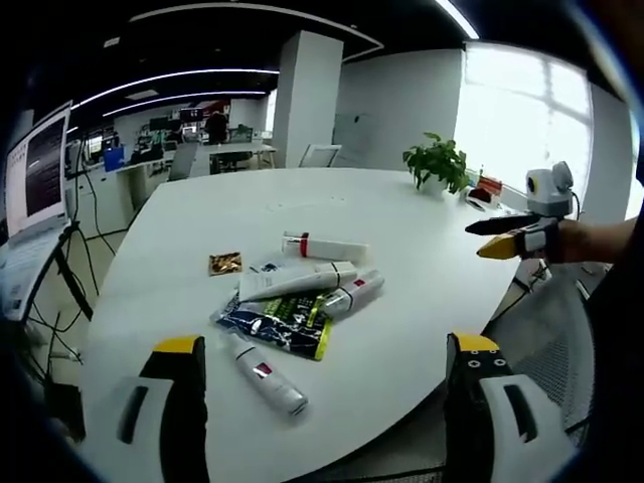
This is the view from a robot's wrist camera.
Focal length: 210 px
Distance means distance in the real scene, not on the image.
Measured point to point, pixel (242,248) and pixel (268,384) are 30.9 cm apart.
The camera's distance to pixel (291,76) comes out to 227.0 cm.
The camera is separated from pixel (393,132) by 275.9 cm.
